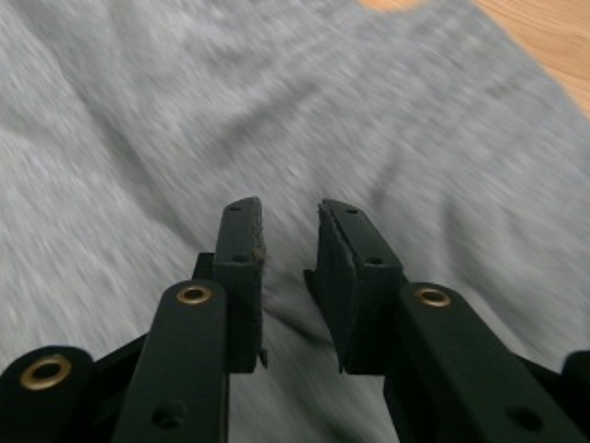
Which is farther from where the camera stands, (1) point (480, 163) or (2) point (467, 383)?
(1) point (480, 163)

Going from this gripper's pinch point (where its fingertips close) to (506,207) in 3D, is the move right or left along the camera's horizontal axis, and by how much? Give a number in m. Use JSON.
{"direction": "right", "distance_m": 0.068}

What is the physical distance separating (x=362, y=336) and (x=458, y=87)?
0.12m

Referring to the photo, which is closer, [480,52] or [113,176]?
[113,176]

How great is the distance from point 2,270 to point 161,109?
0.07m

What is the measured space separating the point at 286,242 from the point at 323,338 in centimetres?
2.4

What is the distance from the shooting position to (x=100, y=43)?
5.60 inches

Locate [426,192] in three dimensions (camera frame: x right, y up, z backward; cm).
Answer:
(4.1, 0.9, -13.1)

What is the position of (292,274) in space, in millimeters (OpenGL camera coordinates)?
(-1, -12, -96)

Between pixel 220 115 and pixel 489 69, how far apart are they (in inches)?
4.22

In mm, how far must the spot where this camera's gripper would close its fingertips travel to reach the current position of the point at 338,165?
27

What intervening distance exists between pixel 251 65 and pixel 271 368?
109mm

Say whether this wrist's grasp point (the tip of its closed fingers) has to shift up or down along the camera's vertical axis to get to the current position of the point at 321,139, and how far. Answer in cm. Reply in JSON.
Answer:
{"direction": "up", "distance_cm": 3.3}

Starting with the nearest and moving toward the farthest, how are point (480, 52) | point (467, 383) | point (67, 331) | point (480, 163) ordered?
1. point (467, 383)
2. point (67, 331)
3. point (480, 163)
4. point (480, 52)

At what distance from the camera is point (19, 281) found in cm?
10.3

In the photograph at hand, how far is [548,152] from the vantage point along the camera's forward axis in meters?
0.14

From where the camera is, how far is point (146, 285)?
8.9 cm

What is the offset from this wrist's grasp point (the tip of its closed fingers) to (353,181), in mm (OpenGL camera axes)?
(18, 17, -1)

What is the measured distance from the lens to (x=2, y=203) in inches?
4.43

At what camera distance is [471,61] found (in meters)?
0.16

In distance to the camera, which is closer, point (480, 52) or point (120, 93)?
point (120, 93)

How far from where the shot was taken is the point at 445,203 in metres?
0.13

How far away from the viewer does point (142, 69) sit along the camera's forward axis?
0.14 metres

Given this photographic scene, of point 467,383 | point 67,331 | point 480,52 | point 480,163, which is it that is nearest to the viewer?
point 467,383

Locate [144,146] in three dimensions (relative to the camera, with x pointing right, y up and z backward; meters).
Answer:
(-0.048, 0.024, -0.125)

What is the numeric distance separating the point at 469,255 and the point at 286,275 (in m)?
0.06

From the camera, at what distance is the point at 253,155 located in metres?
0.12
